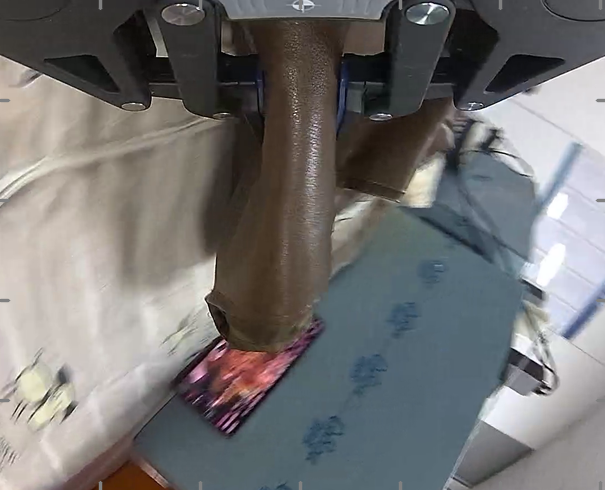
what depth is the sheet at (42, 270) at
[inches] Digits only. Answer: 5.8
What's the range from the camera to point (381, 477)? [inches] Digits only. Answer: 13.4
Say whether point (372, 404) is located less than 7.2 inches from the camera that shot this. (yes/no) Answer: No.
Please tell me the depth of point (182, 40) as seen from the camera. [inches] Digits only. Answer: 2.5
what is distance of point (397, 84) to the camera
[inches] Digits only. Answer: 3.2
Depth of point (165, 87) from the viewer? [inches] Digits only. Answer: 3.4
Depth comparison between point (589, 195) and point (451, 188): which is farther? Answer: point (589, 195)
